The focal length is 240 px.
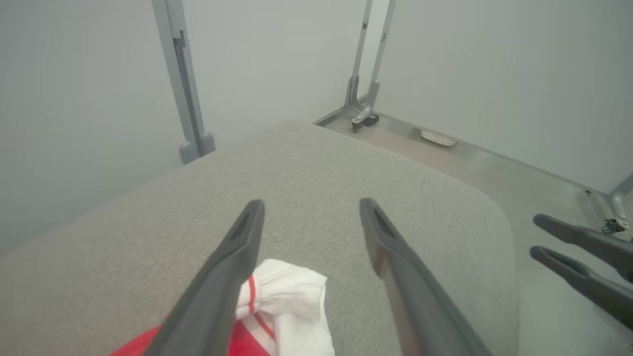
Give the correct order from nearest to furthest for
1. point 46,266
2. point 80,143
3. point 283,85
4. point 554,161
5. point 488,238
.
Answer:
point 46,266 → point 488,238 → point 80,143 → point 283,85 → point 554,161

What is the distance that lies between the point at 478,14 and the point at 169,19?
117.4 cm

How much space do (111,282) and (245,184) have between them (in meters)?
0.19

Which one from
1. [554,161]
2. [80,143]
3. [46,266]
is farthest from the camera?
[554,161]

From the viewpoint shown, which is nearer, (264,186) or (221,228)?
(221,228)

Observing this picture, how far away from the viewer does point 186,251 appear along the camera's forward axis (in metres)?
0.26

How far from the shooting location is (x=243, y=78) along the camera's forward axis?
0.76m

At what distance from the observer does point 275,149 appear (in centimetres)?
44.4

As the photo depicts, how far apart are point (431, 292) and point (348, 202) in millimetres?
283

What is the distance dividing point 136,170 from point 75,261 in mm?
437

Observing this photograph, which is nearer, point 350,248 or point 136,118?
point 350,248

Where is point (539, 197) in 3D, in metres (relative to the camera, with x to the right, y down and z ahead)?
(0.954, 0.031, 1.009)

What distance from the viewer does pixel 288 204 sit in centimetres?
32.6

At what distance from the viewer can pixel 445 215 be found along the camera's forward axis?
1.188 ft

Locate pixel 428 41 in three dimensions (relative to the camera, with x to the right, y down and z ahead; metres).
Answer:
(0.530, -0.709, 1.135)

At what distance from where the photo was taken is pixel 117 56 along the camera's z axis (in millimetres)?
469

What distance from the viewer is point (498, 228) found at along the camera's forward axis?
1.218 ft

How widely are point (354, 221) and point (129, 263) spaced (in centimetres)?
25.2

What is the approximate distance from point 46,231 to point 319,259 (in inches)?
24.23

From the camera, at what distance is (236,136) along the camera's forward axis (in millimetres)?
841

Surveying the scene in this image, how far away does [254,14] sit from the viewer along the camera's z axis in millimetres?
685

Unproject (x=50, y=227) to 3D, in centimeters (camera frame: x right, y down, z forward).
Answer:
(-56.7, 7.9, 48.8)

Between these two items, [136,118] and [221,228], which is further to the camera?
[136,118]
